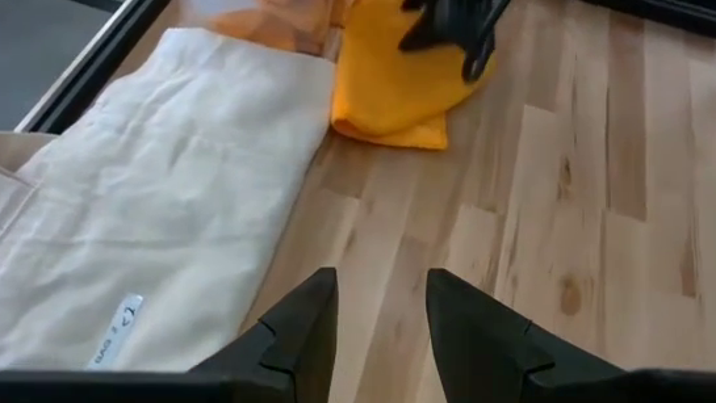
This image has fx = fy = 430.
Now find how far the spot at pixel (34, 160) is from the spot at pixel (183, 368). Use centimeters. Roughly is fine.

20 centimeters

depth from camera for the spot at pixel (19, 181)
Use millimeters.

289 millimeters

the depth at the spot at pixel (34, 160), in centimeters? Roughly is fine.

32 centimeters

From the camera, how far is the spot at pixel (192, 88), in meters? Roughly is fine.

0.38 meters

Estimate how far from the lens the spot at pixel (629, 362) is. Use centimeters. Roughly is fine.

34 centimeters

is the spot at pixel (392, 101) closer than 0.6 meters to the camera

yes

